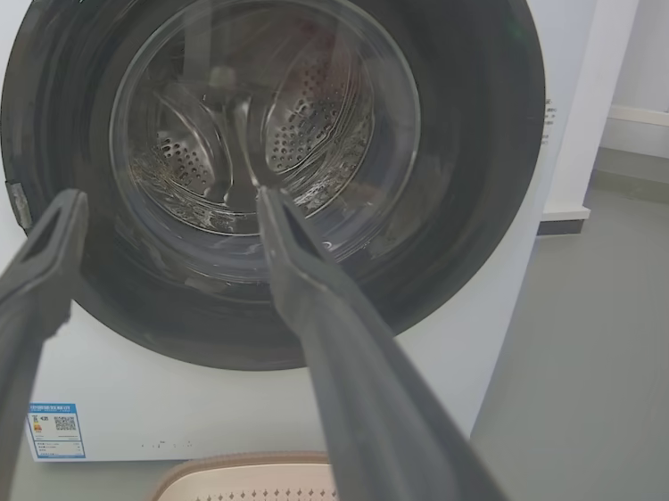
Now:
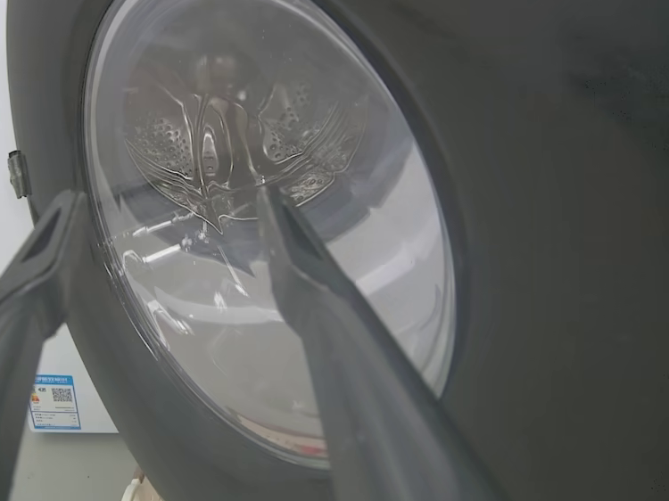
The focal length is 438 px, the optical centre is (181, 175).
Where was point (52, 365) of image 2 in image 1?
[52, 393]
